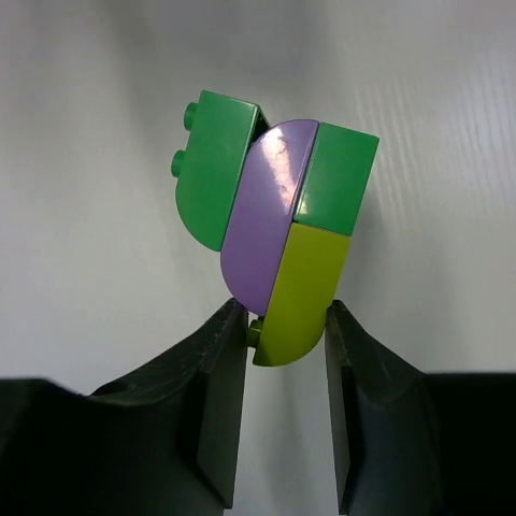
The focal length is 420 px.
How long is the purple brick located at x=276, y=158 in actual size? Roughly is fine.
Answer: About 6 cm
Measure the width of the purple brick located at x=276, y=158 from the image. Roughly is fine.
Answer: About 2 cm
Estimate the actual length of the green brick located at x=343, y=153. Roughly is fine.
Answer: About 3 cm
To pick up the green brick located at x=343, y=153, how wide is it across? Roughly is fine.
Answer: About 2 cm
